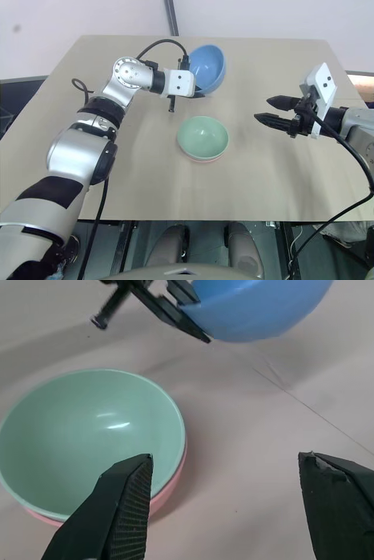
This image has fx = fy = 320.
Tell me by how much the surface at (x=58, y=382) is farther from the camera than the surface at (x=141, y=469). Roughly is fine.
Around 0.17m.
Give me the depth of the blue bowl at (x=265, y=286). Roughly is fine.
Around 0.21m.
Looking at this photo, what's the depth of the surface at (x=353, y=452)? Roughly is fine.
Around 0.30m.
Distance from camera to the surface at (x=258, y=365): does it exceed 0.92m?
No.
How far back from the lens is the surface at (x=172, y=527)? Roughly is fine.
Around 0.26m.
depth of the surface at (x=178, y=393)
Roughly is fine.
Around 0.36m.
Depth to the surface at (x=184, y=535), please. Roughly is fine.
Around 0.25m.
